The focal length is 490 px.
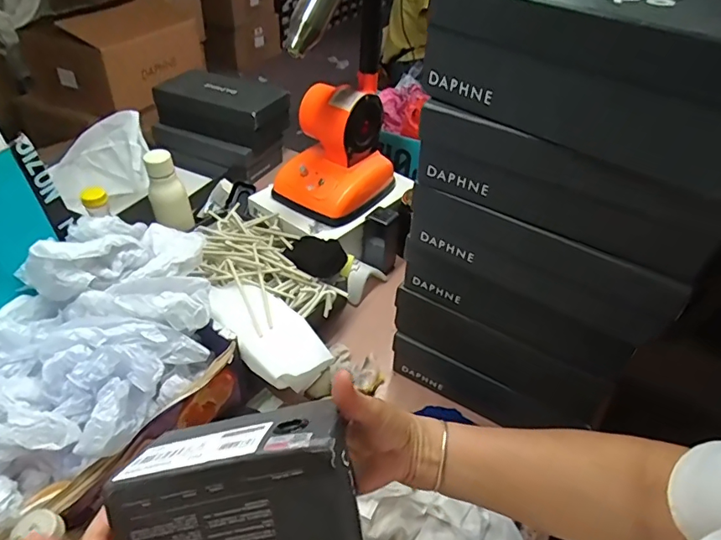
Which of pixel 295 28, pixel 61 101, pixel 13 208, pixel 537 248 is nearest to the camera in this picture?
pixel 537 248

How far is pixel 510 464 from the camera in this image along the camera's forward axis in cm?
39.1

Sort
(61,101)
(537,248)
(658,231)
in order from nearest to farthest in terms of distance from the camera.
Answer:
(658,231), (537,248), (61,101)

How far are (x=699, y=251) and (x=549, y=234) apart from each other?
130 mm

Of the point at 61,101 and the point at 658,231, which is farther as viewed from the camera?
the point at 61,101

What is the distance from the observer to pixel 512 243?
0.526 metres

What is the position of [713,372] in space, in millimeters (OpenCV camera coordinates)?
(791, 230, 1093)

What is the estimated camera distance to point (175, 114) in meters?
1.180

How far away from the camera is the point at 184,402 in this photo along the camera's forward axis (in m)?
0.621

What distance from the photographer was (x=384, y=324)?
36.21 inches

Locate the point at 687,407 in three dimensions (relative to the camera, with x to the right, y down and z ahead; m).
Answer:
(0.783, 0.328, 1.169)

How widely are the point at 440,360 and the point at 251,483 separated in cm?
47.0

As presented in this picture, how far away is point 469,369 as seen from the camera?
72.2 centimetres

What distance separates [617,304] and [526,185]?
15.8 cm

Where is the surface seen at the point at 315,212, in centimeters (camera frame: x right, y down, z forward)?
(-8.5, -10.9, 92.8)

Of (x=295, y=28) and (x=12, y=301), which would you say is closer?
(x=12, y=301)

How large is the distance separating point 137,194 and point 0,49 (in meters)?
1.907

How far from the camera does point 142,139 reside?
1.017 meters

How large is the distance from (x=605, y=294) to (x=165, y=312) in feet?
1.702

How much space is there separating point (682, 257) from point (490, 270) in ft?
0.627

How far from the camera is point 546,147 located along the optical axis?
1.468ft

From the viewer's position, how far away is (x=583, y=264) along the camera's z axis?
0.496m
